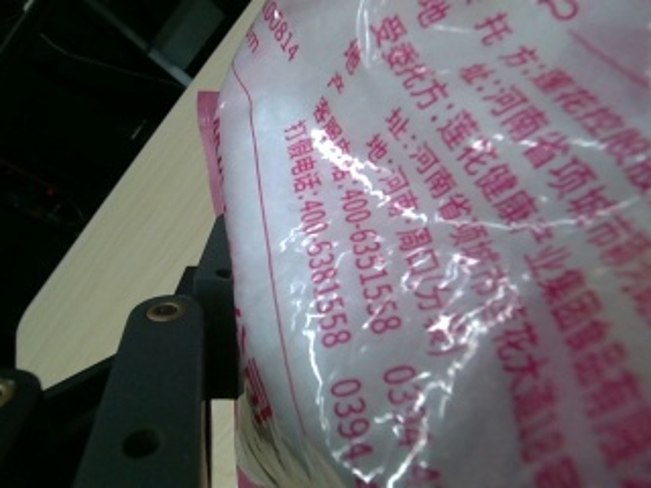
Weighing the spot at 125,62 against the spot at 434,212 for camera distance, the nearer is the spot at 434,212.
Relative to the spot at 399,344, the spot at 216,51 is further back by 38.5 cm.
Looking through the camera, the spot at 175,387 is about 6.0 cm away.
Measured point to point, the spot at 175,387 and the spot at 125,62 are 166.0 cm apart.
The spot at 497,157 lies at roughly 6.6 cm from the camera.
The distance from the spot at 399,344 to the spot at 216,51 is 45.7 cm.
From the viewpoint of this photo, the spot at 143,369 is 6.3 cm away.
